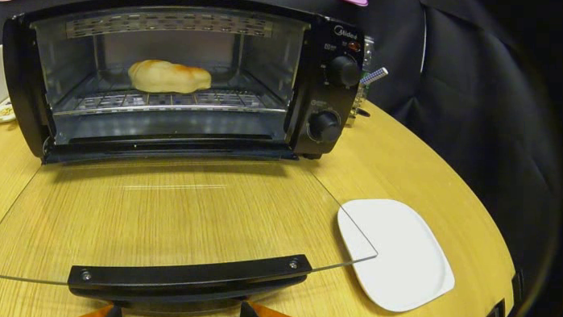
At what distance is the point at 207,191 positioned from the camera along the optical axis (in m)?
0.213

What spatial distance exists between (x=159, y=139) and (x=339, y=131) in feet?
0.586

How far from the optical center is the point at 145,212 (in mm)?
172

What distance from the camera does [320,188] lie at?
0.261 m

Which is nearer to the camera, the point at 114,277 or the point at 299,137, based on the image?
the point at 114,277

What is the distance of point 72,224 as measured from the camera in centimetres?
13.8

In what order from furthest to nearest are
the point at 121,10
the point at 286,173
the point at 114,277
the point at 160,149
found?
1. the point at 286,173
2. the point at 160,149
3. the point at 121,10
4. the point at 114,277

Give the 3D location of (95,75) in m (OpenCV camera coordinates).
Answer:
(-0.247, -0.151, 0.282)

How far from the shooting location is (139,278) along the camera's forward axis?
0.318 ft

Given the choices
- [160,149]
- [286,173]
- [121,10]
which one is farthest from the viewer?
[286,173]

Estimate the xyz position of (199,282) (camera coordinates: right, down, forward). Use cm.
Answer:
(-3.6, 6.8, 10.6)

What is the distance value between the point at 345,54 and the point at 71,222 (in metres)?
0.286

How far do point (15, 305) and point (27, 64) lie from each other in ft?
0.698

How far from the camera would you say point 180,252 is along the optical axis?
0.151m

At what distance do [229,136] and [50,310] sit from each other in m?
0.222

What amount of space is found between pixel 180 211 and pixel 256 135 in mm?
115

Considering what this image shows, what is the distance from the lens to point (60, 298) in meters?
0.088

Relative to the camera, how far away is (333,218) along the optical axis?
0.750ft

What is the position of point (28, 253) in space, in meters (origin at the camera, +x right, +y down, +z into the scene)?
(-0.170, 0.072, 0.101)

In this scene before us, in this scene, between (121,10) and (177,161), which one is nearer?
(121,10)

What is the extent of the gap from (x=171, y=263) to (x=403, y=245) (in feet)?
0.676

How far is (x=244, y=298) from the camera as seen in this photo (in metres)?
0.128
